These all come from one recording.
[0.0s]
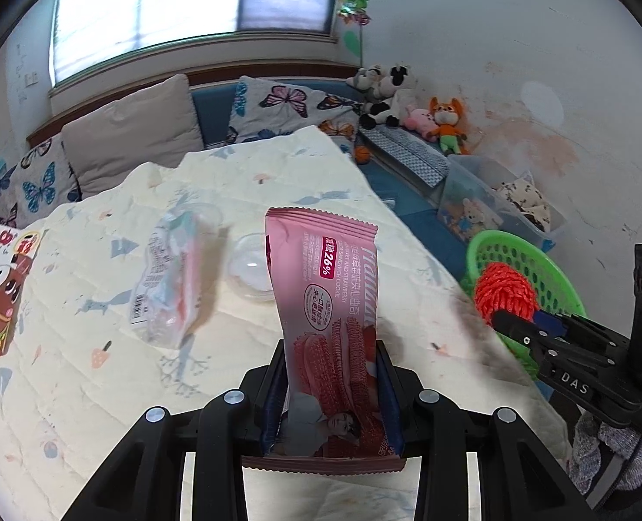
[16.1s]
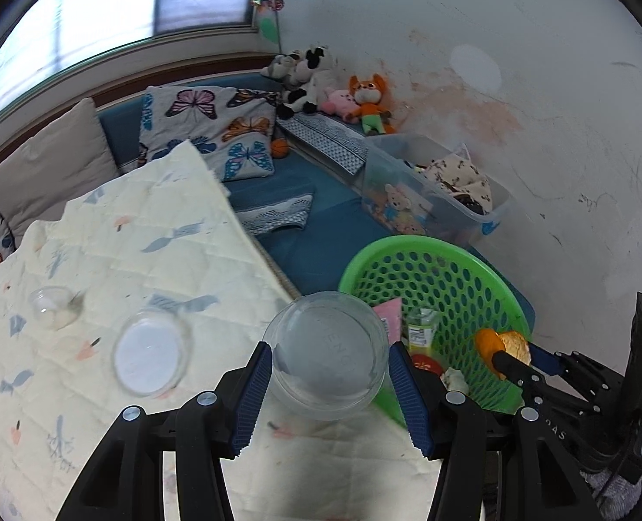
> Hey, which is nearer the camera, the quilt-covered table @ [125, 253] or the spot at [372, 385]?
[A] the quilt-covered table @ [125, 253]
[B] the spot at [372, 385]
[B]
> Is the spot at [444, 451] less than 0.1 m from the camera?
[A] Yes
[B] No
[A]
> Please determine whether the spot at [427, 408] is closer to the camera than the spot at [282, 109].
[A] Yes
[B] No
[A]
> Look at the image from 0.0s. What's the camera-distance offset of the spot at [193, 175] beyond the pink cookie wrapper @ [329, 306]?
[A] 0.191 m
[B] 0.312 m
[B]
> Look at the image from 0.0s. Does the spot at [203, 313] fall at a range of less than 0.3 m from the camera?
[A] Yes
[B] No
[A]
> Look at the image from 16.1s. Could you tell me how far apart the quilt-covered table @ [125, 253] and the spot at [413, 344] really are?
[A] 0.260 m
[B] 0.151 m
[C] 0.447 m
[C]
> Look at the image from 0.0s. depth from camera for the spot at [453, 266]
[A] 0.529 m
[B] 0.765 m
[B]
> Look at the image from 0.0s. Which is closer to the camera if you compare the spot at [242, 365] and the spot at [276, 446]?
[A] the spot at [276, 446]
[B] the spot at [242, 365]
[A]
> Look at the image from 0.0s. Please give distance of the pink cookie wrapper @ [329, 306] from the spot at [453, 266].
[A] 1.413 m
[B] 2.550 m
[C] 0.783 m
[C]
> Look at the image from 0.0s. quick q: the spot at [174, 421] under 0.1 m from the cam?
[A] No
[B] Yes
[B]
